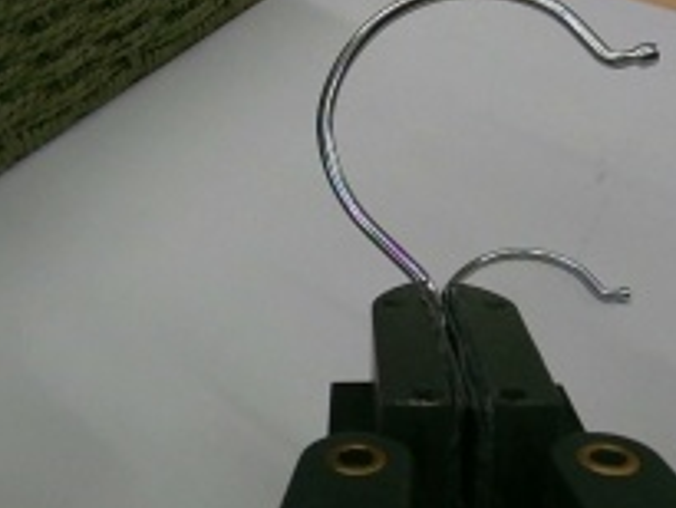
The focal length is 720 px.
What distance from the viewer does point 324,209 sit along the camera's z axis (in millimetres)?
231

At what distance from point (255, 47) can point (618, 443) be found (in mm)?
254

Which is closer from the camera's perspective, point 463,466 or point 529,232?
point 463,466

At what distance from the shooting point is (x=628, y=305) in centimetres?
19.1

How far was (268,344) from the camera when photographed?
199 millimetres

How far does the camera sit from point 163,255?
0.747ft

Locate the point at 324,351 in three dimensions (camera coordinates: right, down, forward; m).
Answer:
(-0.003, 0.027, 0.196)

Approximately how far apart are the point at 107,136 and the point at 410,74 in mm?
114

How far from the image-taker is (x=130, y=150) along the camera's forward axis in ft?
0.865

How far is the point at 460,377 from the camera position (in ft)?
0.277

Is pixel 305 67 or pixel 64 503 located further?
pixel 305 67

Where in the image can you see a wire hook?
[328, 120]

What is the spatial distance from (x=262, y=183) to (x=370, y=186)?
0.122 ft

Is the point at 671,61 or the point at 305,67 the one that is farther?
the point at 305,67

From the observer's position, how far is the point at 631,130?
0.236 m

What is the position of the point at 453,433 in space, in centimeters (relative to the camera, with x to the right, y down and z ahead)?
(1.3, 2.0, 7.6)

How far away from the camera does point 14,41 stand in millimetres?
245

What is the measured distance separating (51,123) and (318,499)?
238 mm
